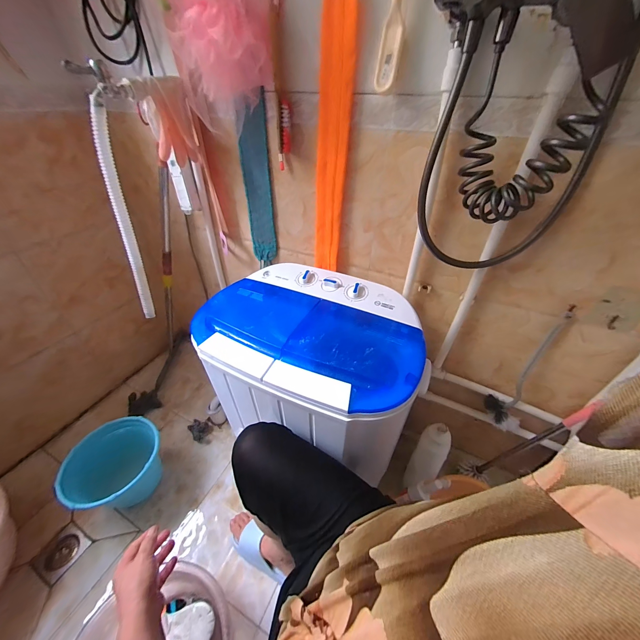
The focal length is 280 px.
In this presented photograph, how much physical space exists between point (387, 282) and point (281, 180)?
0.360 m

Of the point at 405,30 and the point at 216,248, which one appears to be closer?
the point at 405,30

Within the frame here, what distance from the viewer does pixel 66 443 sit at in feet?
3.240

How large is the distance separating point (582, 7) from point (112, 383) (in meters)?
1.527

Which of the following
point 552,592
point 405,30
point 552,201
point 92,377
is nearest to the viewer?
point 552,592

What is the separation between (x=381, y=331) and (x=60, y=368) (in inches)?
45.28

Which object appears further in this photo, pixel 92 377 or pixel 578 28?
pixel 92 377

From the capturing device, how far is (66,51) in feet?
2.403

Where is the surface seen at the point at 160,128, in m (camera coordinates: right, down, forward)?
(-0.357, -0.429, 0.618)

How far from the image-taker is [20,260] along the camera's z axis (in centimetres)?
81.7

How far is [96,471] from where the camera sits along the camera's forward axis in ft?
2.529

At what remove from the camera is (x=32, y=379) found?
3.081ft

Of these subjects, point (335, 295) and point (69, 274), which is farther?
point (69, 274)

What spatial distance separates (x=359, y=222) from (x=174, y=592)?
987 millimetres

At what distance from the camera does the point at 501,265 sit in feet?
1.837

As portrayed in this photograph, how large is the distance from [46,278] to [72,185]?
0.305 meters

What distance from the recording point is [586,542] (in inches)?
5.09

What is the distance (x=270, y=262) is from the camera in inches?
32.69

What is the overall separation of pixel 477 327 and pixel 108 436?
1.044m

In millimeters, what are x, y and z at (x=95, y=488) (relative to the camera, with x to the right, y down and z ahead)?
(-623, 468, 767)

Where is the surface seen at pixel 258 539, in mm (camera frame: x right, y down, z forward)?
(-155, 550, 692)

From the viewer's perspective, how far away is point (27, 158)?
0.813 m

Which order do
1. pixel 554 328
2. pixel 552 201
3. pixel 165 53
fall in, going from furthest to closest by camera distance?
pixel 165 53, pixel 554 328, pixel 552 201
